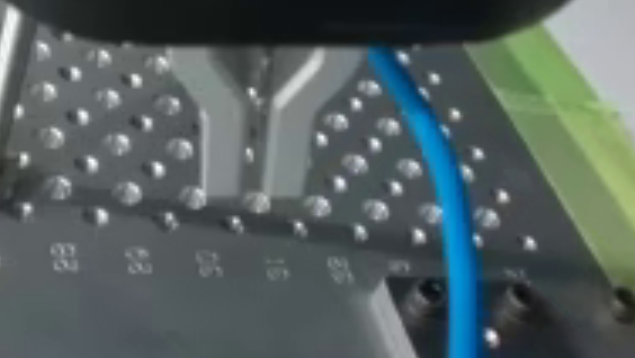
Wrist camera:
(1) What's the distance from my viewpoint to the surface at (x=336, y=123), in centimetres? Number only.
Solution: 34.7
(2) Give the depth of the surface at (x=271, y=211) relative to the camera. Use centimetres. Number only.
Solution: 30.1
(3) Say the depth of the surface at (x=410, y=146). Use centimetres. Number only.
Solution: 35.0
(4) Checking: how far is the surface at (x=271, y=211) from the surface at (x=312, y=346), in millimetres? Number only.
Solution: 47
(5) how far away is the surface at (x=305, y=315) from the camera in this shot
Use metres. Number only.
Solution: 0.277
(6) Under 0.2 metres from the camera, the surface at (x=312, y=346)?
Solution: Nope
